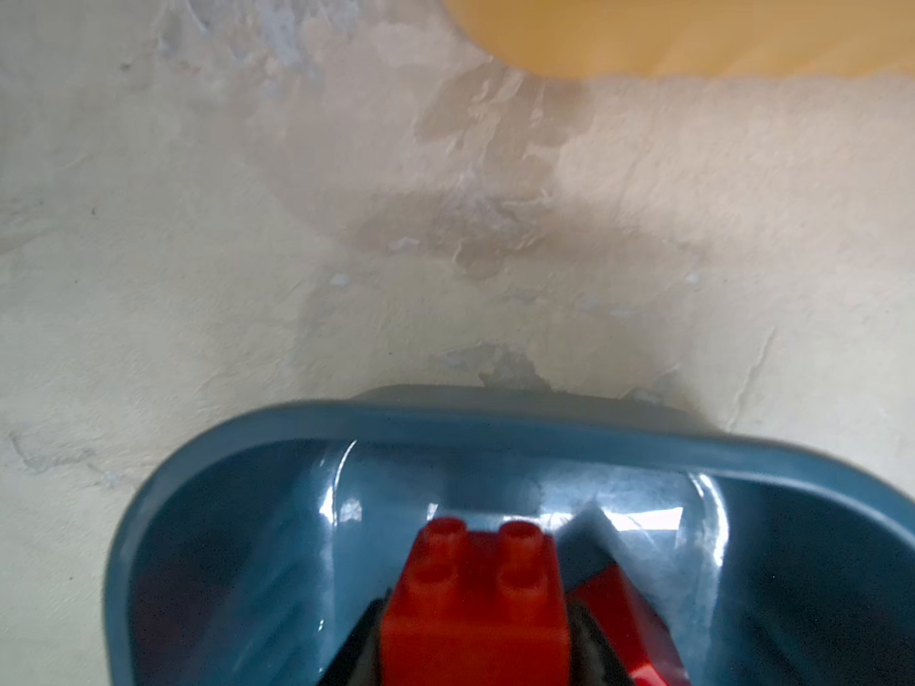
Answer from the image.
Along its own axes, the gripper should go toward the red lego at (x=474, y=623) by 2 mm left and 18 mm up.
